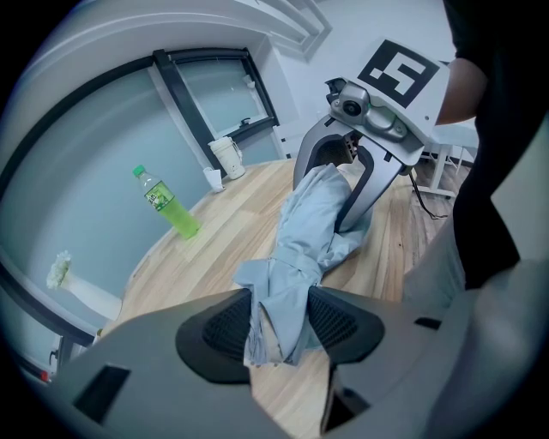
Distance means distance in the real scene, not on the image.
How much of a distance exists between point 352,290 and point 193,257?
0.322 meters

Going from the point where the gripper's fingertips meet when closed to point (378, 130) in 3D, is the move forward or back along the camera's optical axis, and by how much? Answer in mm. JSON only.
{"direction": "back", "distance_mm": 28}

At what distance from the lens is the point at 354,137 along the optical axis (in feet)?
0.376

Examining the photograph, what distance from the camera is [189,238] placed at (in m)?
0.345

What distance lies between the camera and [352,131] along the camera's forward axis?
0.333 feet

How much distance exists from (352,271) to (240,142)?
125.7 centimetres

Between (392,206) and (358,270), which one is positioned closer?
(358,270)

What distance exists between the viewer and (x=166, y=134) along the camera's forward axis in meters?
0.612

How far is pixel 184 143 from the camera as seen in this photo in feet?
2.364

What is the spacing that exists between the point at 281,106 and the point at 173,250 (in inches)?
61.06

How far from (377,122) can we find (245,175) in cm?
53.2

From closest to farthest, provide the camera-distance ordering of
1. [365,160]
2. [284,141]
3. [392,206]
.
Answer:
[365,160], [392,206], [284,141]

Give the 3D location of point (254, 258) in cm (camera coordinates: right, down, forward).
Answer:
(-3.4, 6.3, 21.3)

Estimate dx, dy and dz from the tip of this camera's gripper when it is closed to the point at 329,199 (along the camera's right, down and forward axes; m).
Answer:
(0.048, -0.076, 0.015)

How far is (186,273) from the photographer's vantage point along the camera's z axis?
0.796 feet

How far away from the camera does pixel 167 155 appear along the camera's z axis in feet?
2.166

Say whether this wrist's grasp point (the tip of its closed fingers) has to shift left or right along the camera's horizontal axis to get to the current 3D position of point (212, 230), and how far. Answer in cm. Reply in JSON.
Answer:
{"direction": "left", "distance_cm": 17.6}

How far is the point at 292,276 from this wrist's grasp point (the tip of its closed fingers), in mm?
13

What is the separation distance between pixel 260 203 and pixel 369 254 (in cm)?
26.2

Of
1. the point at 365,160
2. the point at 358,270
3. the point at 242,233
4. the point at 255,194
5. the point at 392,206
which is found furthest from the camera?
the point at 255,194

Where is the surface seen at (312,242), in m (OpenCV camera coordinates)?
(0.034, 0.018, 0.111)

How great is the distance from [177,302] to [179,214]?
0.727 feet

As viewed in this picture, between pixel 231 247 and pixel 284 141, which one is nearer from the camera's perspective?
pixel 231 247

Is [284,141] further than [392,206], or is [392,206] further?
[284,141]

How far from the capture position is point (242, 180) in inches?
20.36

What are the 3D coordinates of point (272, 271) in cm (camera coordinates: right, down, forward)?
(-0.2, 4.2, 10.4)

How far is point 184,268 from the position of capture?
257mm
